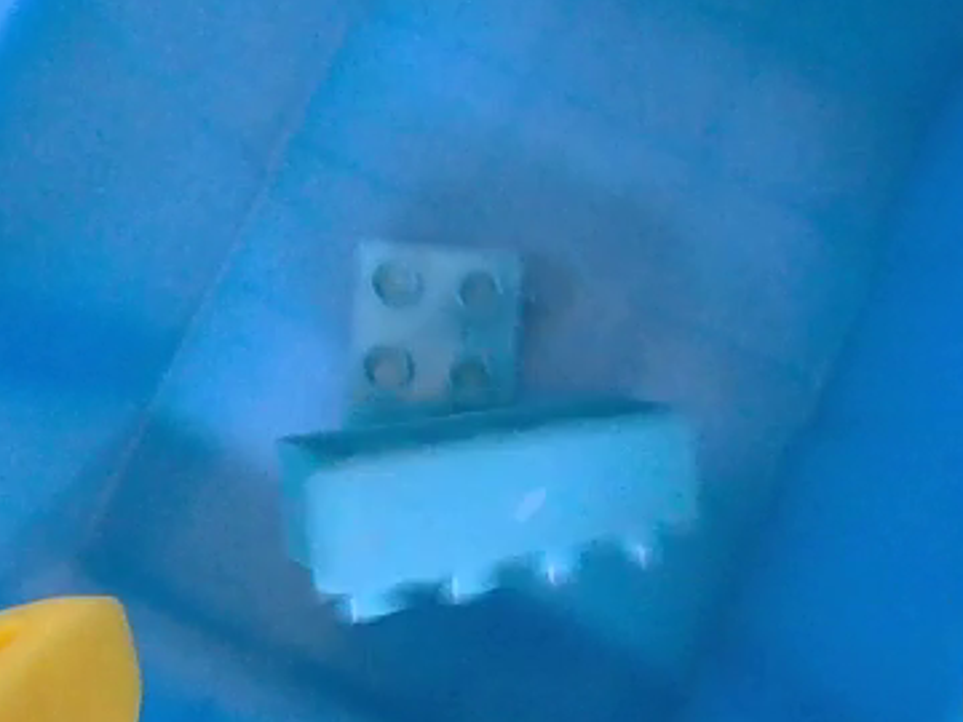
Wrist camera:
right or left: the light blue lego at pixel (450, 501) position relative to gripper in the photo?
left
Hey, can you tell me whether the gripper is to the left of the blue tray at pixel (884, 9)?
yes
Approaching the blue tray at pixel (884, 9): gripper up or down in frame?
up
